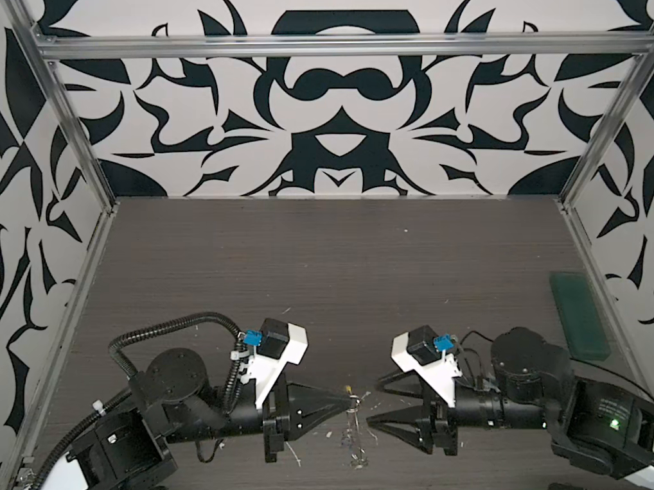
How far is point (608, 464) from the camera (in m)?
0.46
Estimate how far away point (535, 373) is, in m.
0.46
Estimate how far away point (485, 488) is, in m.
0.81
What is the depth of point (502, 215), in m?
1.23
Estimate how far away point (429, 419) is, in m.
0.53
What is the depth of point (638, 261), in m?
1.02
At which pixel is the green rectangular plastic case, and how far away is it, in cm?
(585, 332), 97.6 cm
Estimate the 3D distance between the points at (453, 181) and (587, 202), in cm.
33.9
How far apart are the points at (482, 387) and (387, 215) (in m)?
0.74
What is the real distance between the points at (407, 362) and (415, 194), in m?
0.81
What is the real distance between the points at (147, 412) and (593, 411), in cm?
43.2
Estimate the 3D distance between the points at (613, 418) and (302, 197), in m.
0.91
